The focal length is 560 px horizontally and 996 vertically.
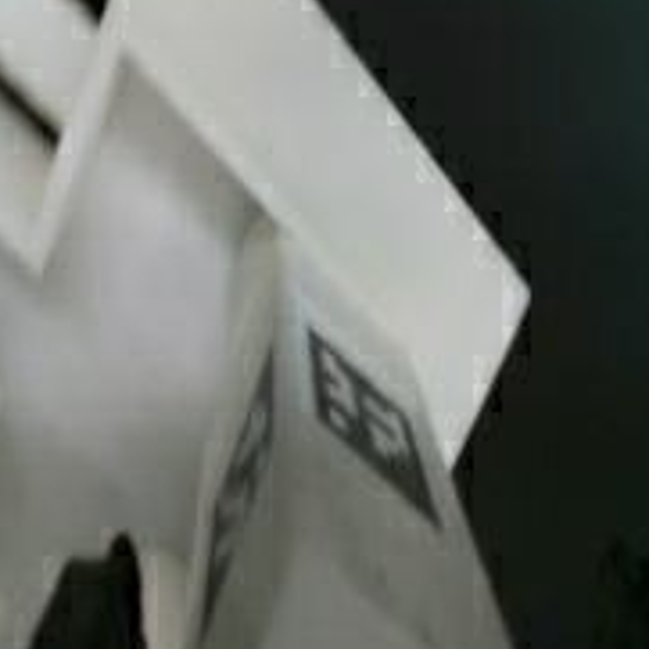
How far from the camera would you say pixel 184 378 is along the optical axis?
14.8 centimetres

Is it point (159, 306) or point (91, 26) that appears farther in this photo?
point (159, 306)

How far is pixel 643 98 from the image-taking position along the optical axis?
0.154 meters

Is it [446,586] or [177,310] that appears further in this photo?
[177,310]

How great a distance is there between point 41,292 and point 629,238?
0.520 feet

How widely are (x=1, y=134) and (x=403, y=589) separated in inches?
4.03

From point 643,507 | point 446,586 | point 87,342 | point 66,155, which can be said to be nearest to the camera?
point 446,586

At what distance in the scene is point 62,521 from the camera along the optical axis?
0.152 m

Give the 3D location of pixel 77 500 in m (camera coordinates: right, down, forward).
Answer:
(-0.065, 0.026, 0.151)

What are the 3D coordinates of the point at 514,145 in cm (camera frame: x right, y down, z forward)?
(5.1, -2.7, 15.1)

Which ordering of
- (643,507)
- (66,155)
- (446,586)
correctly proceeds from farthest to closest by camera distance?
(643,507), (66,155), (446,586)

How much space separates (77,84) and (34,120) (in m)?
0.028

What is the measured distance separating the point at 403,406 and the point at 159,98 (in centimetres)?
7.2

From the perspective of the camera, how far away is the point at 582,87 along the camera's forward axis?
0.495ft

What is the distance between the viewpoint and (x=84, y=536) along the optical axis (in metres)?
0.154

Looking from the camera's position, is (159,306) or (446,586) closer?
(446,586)

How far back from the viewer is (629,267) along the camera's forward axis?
164 millimetres

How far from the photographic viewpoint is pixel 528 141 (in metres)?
0.152

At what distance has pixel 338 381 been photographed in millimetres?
90

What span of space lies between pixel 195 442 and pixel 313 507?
0.318ft

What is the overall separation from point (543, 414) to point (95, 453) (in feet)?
0.417

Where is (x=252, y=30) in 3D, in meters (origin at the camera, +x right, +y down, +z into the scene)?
(-0.014, -0.032, 0.108)

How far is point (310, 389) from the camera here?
3.20 inches
